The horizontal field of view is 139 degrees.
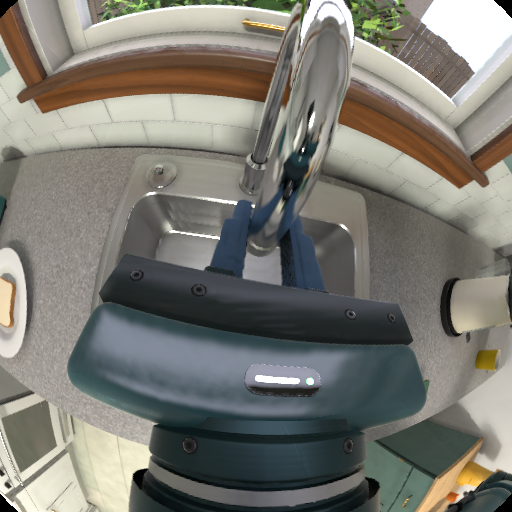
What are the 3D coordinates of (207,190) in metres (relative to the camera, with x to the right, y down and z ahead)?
(-0.094, -0.127, 0.387)

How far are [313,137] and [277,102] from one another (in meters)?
0.202

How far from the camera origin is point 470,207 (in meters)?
0.402

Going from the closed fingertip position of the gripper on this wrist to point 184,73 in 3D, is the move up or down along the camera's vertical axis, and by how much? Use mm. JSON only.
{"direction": "up", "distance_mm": 253}

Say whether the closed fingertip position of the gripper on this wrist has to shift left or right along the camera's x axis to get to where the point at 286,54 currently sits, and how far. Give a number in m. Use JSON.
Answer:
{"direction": "right", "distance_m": 0.023}

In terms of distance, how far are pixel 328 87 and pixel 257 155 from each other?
27.7 cm

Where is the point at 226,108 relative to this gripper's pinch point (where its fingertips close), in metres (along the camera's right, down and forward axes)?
(-0.060, -0.237, 0.162)

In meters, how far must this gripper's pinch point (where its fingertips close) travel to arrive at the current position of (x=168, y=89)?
0.310

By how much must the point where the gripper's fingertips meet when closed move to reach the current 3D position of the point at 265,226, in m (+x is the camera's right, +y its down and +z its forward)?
(-0.002, 0.013, -0.042)

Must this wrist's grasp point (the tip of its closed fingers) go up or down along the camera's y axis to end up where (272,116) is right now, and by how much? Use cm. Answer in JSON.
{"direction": "up", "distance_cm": 15.0}

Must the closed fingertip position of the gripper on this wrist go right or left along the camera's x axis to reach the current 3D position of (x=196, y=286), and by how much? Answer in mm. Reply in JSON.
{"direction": "left", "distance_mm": 25}

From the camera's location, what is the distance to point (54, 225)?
317mm

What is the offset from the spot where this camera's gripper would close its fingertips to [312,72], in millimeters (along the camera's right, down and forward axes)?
(11, -32, -101)

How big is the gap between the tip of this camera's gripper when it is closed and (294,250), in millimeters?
50

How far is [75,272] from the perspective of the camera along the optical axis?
1.007ft

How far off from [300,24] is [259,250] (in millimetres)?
130

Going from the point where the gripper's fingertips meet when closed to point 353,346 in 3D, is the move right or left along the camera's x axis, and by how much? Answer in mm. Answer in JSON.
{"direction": "right", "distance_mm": 23}

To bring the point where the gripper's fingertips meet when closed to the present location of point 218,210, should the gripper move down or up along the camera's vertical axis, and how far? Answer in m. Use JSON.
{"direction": "up", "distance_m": 0.065}

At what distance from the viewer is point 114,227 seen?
1.114ft

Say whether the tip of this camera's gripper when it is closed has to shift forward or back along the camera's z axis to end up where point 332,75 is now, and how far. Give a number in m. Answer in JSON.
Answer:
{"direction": "back", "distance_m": 0.102}
